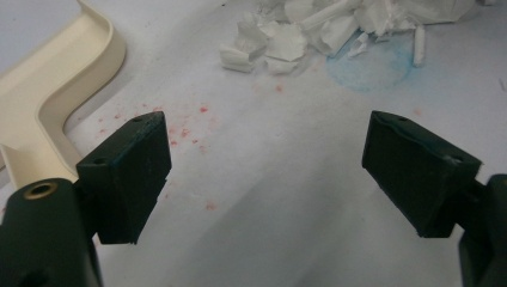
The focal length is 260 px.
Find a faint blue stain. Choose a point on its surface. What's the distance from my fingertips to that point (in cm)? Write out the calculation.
Where the fingertips would meet: pixel (265, 132), depth ≈ 10.8 cm
Faint blue stain: pixel (372, 72), depth ≈ 14.2 cm
Forward = object depth − fingertip depth = 14.2 − 10.8 = 3.4 cm
Right of the fingertips ≈ 6.0 cm
Down from the fingertips ≈ -3.5 cm
Straight-line distance = √(forward² + right² + down²) = √(3.4² + 6.0² + (-3.5)²) = 7.7 cm
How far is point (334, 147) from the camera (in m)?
0.13
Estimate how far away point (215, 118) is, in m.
0.15
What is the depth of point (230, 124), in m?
0.14
